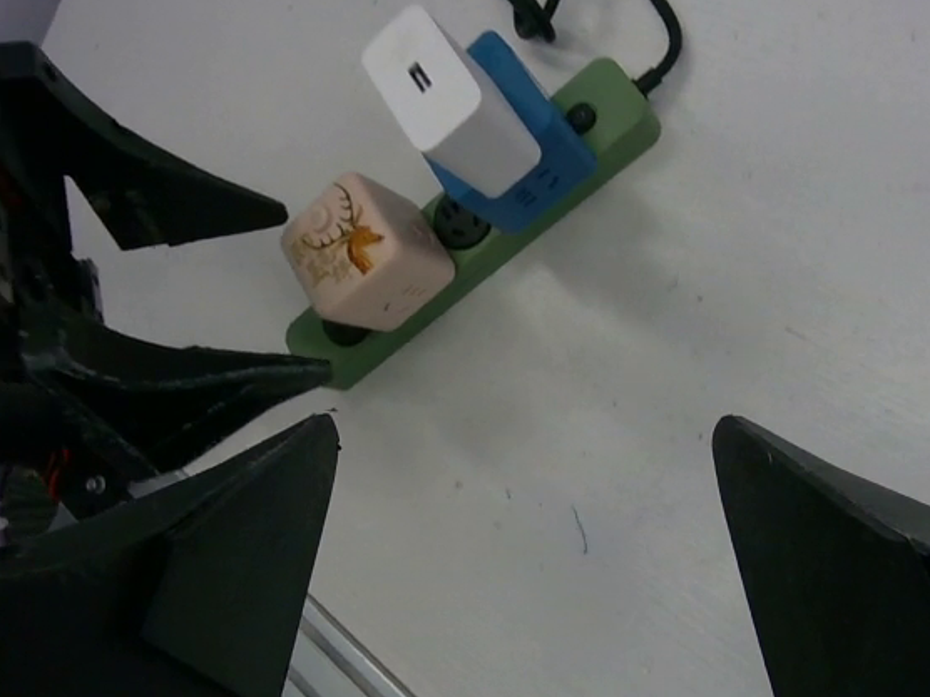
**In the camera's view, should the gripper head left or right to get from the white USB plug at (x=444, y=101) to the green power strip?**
right

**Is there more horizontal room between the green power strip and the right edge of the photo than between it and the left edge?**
no

